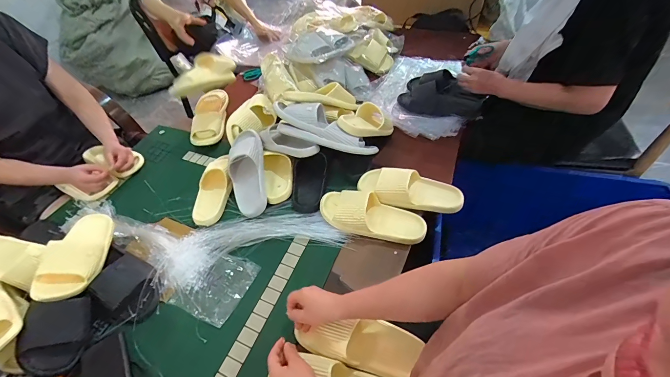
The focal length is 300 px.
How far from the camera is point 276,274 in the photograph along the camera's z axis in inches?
27.66

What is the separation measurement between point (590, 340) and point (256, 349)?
574mm

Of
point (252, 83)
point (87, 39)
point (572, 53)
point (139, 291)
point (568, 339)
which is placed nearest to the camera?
point (568, 339)

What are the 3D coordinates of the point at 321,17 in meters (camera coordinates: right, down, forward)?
(-0.049, -0.620, 1.072)

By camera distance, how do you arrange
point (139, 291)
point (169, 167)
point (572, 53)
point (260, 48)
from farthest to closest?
point (260, 48) > point (169, 167) > point (572, 53) > point (139, 291)

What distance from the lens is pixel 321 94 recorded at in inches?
35.96

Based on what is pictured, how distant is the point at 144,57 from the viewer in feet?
7.405

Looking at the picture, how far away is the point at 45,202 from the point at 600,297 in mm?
1336

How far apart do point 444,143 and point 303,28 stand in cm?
65.7

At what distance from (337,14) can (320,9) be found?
0.095m

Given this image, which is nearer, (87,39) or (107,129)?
(107,129)

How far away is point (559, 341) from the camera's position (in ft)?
0.763

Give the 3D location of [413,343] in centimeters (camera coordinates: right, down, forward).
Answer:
(14.9, 29.5, 56.2)

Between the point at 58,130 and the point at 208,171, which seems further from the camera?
the point at 58,130

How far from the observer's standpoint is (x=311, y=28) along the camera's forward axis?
1065 millimetres

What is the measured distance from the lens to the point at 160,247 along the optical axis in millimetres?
764

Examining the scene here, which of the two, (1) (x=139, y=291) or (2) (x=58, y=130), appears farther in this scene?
(2) (x=58, y=130)

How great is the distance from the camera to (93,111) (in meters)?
1.033

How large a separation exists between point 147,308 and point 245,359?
26.2 cm

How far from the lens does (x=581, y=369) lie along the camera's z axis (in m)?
0.205

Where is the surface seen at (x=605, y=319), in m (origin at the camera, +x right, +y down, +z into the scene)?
(0.195, 0.095, 0.213)

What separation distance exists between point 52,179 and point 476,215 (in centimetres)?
145.8

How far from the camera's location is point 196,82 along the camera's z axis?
2.898 ft
